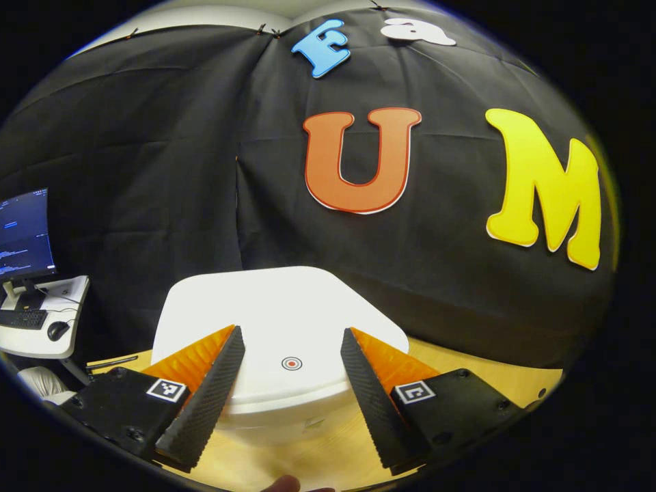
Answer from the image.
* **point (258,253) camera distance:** 72.7 centimetres
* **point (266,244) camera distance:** 68.9 centimetres
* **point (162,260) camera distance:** 58.9 centimetres
